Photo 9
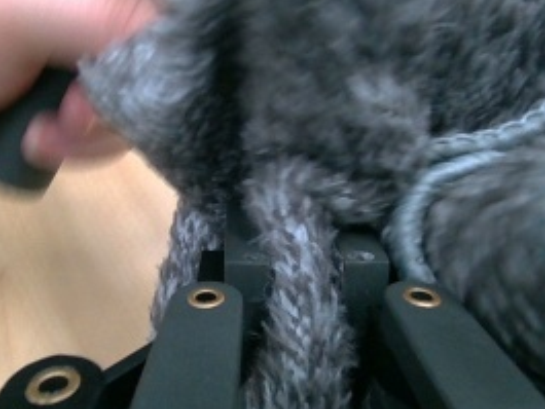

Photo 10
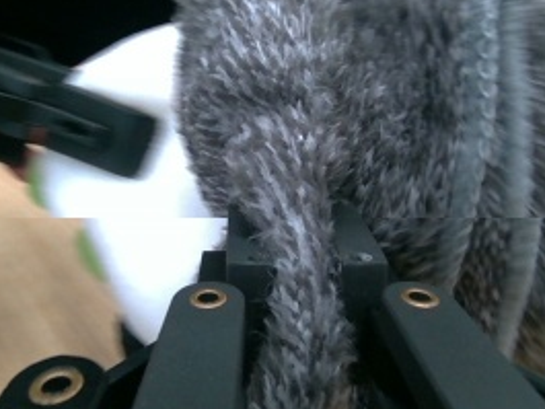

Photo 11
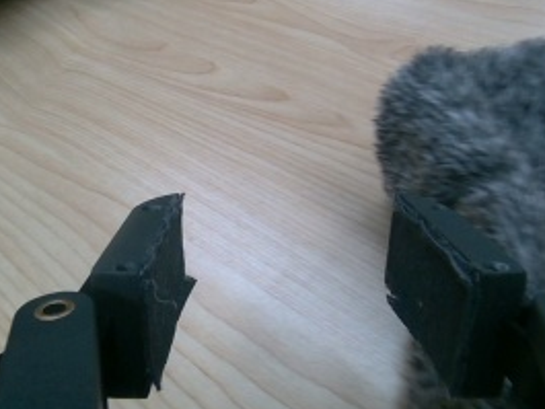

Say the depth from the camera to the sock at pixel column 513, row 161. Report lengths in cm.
About 11.3 cm.
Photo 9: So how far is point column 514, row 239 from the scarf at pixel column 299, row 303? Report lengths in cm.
About 3.6 cm.
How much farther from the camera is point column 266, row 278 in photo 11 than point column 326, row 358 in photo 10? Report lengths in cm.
10.6 cm.
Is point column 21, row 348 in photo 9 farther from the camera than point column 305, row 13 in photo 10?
Yes.
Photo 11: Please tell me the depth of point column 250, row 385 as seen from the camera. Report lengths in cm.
About 16.2 cm.
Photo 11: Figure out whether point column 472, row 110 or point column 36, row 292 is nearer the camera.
Point column 472, row 110.
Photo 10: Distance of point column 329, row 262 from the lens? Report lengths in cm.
About 8.3 cm.
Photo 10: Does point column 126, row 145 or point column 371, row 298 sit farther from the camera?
Point column 126, row 145.
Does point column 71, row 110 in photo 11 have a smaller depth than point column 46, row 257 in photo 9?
No.
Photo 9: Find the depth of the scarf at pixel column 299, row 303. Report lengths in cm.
About 7.8 cm.
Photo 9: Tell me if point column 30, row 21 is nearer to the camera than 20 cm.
Yes.
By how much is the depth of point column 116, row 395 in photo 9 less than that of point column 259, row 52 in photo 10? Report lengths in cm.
2.5 cm.
